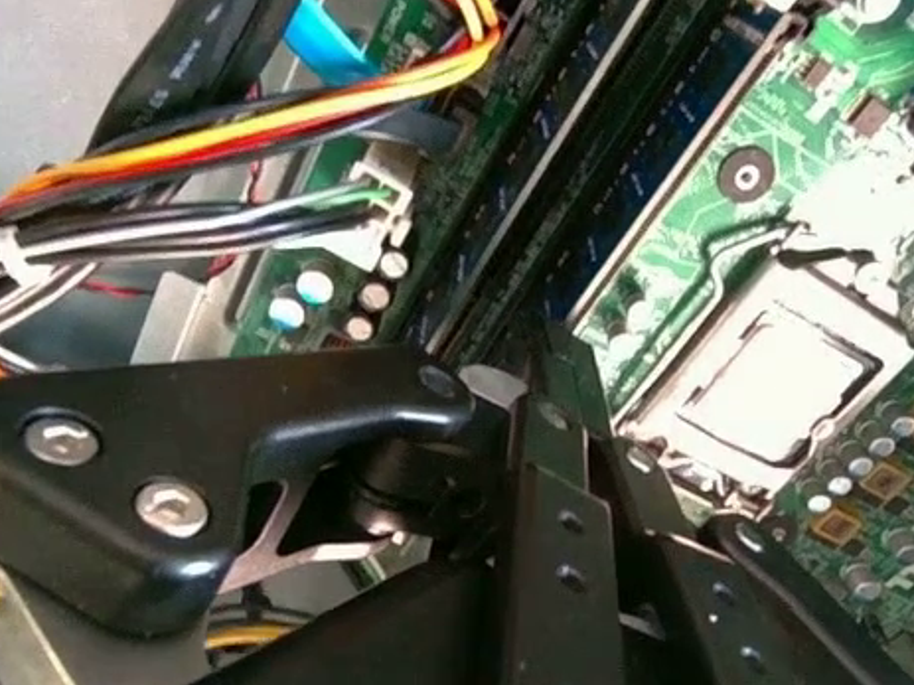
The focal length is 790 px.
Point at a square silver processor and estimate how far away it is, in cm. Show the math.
Location: (796, 356)
Edge pixels: (690, 457), (856, 296)
Size in the image = √((856 - 690)² + (457 - 296)²) = 231 px
Actual size ≈ 5.4 cm
Depth = focal length × actual size / size in the image = 790 × 5.4 / 231 = 18.5 cm
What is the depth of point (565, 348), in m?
0.152
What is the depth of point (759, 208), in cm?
16.7
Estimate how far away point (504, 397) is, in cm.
13.0
